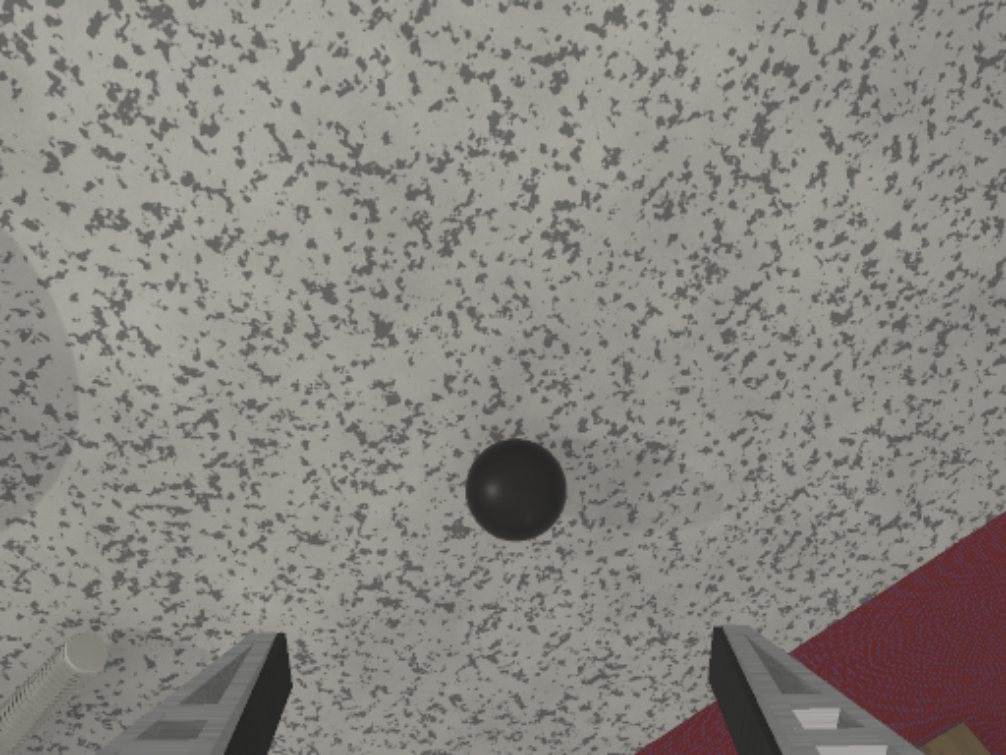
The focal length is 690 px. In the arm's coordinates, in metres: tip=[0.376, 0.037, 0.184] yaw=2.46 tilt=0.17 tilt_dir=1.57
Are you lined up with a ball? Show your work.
Ball: at (515, 490)
Where the gripper would land: (455, 352)
Gap right in the picture ~ 0.016 m
Gap up in the picture ~ -0.034 m
Picture right, in the arm's axes = (cos(yaw), sin(yaw)) = (cos(2.46), sin(2.46)) = (-0.777, 0.630)
Picture up, in the arm's axes = (-sin(yaw), cos(yaw)) = (-0.630, -0.777)
Move = gap right * picture right + gap up * picture up = 0.016 * (-0.777, 0.630) + (-0.034) * (-0.630, -0.777) = (0.009, 0.036) m
Goal = tip + move = (0.376, 0.037) + (0.009, 0.036) = (0.385, 0.073) m
Length of the move = sqrt(0.009**2 + 0.036**2) = 0.037 m
Lined up (within 0.02 m)? 0.037 >= 0.02, so no
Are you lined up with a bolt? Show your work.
Bolt: at (50, 689)
Where the gripper would land: (455, 352)
Gap right in the picture ~ -0.145 m
Gap up in the picture ~ -0.109 m
Picture right, in the arm's axes = (cos(yaw), sin(yaw)) = (cos(2.46), sin(2.46)) = (-0.777, 0.630)
Picture up, in the arm's axes = (-sin(yaw), cos(yaw)) = (-0.630, -0.777)
Move = gap right * picture right + gap up * picture up = -0.145 * (-0.777, 0.630) + (-0.109) * (-0.630, -0.777) = (0.181, -0.007) m
Goal = tip + move = (0.376, 0.037) + (0.181, -0.007) = (0.557, 0.030) m
Length of the move = sqrt(0.181**2 + (-0.007)**2) = 0.181 m
Lined up (within 0.02 m)? 0.181 >= 0.02, so no
